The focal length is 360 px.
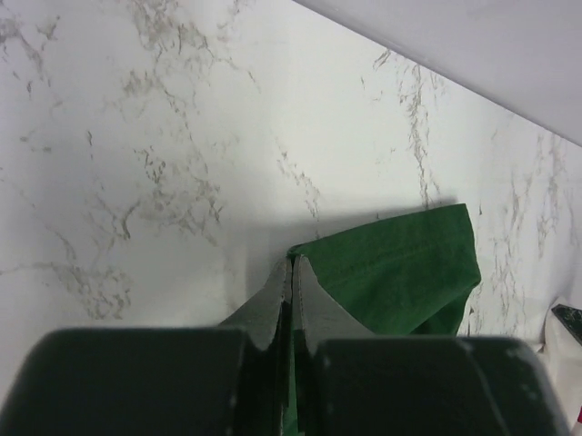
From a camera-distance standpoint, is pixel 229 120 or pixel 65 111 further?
pixel 229 120

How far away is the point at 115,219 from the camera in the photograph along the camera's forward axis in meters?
0.128

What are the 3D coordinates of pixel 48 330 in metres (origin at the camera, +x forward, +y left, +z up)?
(0.118, 0.083, -0.037)

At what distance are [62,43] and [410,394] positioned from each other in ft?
0.456

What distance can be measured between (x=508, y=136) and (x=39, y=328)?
1.164 feet

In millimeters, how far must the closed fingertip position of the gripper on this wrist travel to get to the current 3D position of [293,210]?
35

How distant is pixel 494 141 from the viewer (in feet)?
0.977

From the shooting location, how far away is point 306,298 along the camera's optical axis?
9.6 centimetres

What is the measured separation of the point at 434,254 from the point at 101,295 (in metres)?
0.202

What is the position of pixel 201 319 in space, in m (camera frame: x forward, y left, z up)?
(0.151, 0.040, -0.043)

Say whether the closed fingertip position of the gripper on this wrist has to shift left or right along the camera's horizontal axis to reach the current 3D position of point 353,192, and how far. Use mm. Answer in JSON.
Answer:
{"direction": "right", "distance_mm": 34}

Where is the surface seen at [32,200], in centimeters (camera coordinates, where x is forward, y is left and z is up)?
(11.2, 8.4, 0.6)

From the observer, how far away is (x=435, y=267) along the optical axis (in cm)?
24.3

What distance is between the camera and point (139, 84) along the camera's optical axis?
0.129 meters

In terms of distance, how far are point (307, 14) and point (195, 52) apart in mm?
64

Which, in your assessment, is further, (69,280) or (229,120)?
(229,120)

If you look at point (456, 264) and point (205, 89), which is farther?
point (456, 264)

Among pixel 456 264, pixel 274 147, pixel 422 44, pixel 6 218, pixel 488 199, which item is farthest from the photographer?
pixel 488 199

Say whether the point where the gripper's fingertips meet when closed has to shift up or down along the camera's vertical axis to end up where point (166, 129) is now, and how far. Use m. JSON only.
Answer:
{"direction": "up", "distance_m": 0.053}

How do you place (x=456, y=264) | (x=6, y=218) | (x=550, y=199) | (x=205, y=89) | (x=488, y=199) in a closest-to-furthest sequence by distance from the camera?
(x=6, y=218)
(x=205, y=89)
(x=456, y=264)
(x=488, y=199)
(x=550, y=199)

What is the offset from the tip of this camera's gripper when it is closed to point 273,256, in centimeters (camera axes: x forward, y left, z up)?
(2.2, 0.9, 0.1)

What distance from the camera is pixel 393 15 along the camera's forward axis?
0.177 meters

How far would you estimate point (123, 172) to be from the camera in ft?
0.420

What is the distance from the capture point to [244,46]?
0.152 m

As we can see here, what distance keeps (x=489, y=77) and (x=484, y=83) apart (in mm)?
13

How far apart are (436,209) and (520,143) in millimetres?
153

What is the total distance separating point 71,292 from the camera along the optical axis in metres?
0.121
